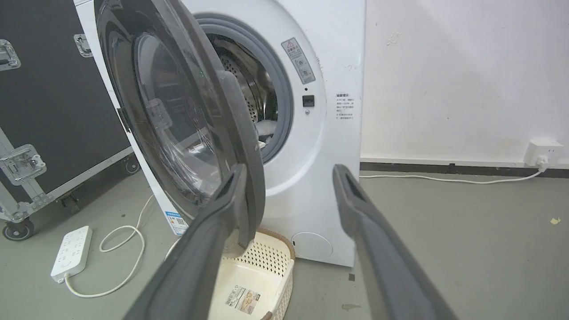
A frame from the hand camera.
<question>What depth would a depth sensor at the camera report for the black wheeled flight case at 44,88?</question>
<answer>83.5 centimeters</answer>
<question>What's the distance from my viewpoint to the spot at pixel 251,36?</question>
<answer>39.1 centimeters</answer>
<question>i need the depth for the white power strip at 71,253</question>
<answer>75.8 centimeters</answer>
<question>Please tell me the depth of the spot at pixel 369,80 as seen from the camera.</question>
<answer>85.3 centimeters</answer>
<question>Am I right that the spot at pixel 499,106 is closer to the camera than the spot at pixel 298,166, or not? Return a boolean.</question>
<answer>False</answer>
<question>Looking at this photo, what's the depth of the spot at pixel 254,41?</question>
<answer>39.4 centimeters</answer>
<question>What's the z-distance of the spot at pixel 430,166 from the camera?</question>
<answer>92.7 centimeters</answer>
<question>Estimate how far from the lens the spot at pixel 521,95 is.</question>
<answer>72.5 centimeters</answer>
